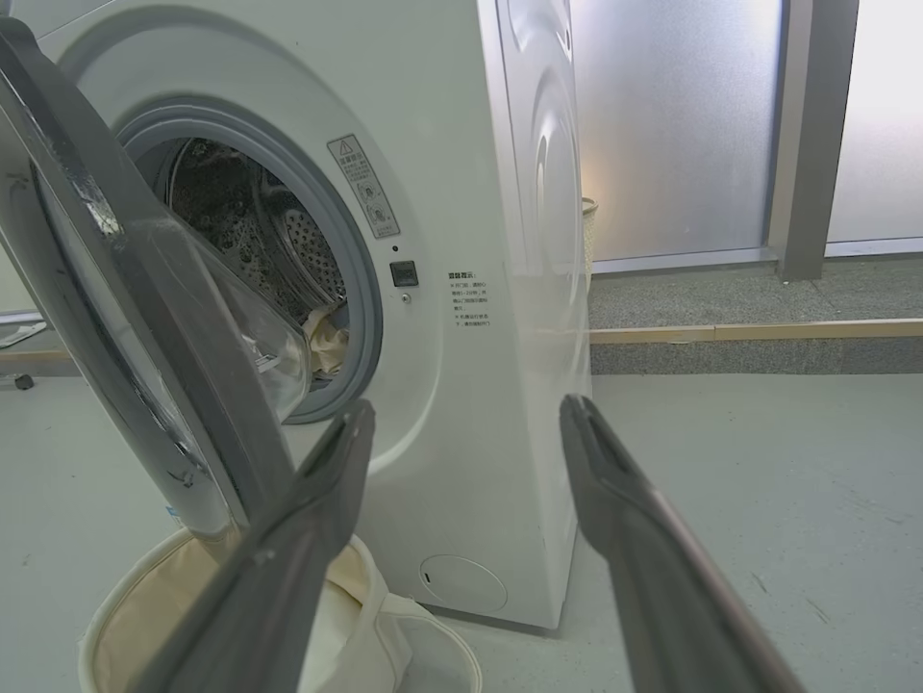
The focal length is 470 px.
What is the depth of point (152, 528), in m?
0.945
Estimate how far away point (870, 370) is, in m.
0.986
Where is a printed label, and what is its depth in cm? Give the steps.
Pixel: (347, 150)
Opposite edges: (340, 137), (390, 235)
Apparent span = √((390 − 340)² + (235 − 137)²) = 110 px
Real span ≈ 8.8 cm
Depth = focal length × real span / apparent span = 470 × 8.8 / 110 = 37.6 cm
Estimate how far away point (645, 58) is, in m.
1.126
